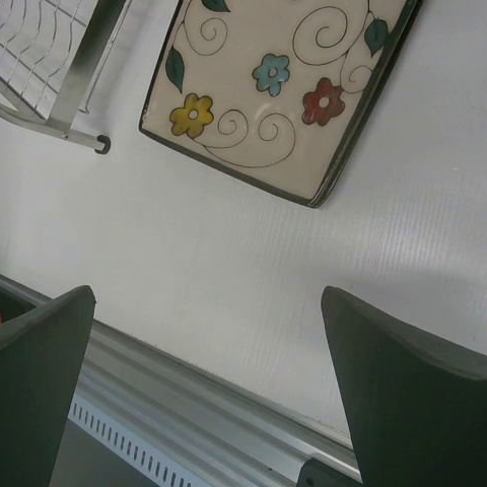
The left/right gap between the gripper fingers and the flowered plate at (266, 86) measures 0.051 m right.
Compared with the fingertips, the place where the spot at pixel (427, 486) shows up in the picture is lower.
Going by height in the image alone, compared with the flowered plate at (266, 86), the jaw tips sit lower.
